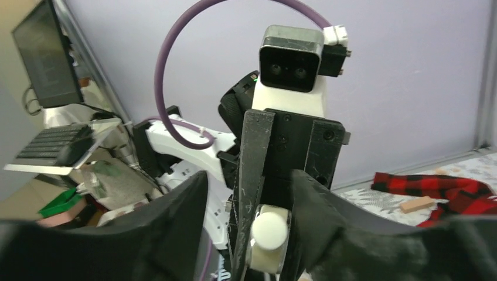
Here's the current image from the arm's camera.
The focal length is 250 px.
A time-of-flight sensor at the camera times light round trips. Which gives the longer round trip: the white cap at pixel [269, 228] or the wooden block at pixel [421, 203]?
The wooden block

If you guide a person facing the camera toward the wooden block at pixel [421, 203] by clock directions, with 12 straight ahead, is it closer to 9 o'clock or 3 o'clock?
9 o'clock

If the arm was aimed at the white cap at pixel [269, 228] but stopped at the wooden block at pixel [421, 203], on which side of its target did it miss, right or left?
Right

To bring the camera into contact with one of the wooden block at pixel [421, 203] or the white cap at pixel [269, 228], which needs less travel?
The white cap

